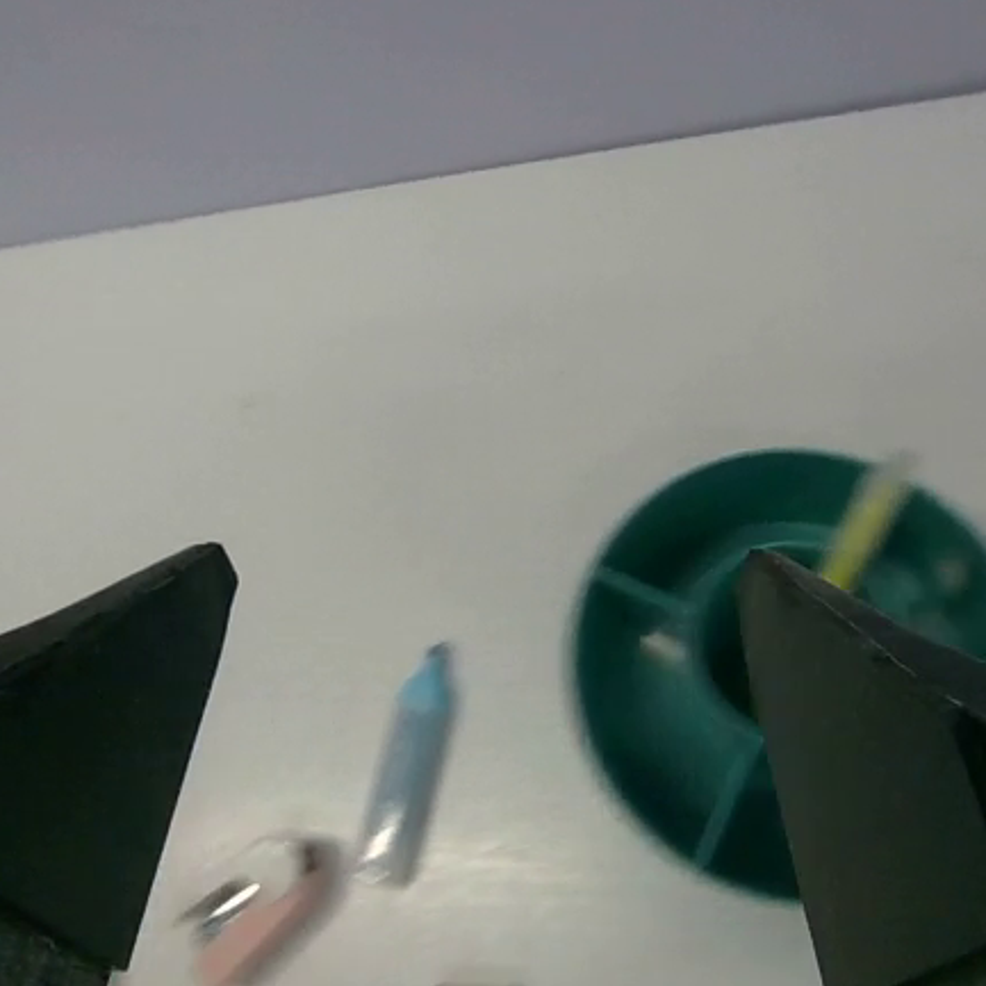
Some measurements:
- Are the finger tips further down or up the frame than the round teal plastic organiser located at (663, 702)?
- In the frame, the finger tips appear further up.
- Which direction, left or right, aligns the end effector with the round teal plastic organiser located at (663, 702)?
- Right.
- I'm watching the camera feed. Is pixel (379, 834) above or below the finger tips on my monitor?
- Pixel (379, 834) appears below the finger tips in the frame.
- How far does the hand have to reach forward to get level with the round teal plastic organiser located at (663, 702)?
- About 5.7 cm, forward only.
